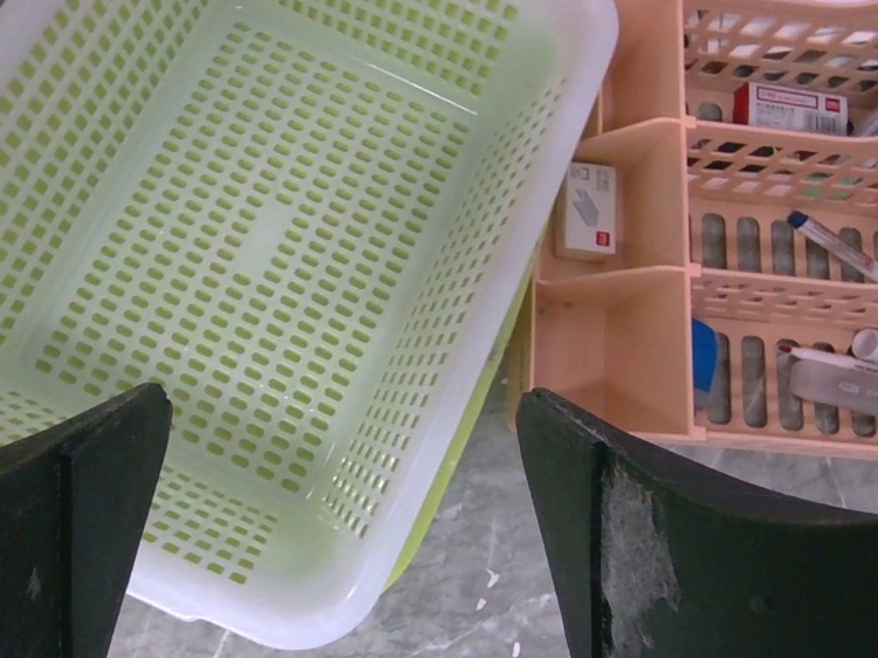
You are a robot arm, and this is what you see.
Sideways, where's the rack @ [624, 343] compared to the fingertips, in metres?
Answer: right: 0.156m
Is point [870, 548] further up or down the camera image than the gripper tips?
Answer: down
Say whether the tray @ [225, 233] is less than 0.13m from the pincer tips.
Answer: nope
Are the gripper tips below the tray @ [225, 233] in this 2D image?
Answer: yep
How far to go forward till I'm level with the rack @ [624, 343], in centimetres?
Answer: around 13.4cm
